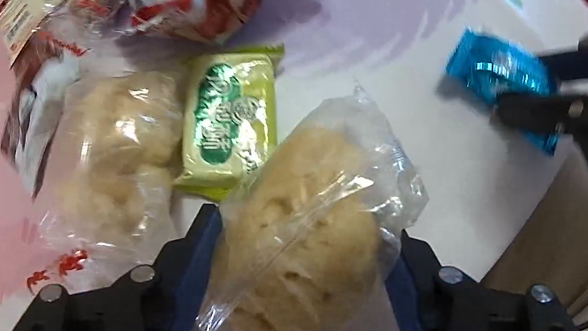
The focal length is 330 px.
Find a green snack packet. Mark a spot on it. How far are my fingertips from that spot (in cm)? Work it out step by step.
Where the fingertips would meet: pixel (290, 214), depth: about 13.1 cm
Green snack packet: pixel (230, 110), depth: about 14.1 cm
Forward = object depth - fingertip depth = 14.1 - 13.1 = 1.0 cm
Right of the fingertips: about -2.6 cm
Down from the fingertips: about -4.3 cm
Straight-line distance = sqrt(forward^2 + right^2 + down^2) = sqrt(1.0^2 + (-2.6)^2 + (-4.3)^2) = 5.1 cm
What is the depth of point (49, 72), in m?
0.153
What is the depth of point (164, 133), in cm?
13.0
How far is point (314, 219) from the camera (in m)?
0.095
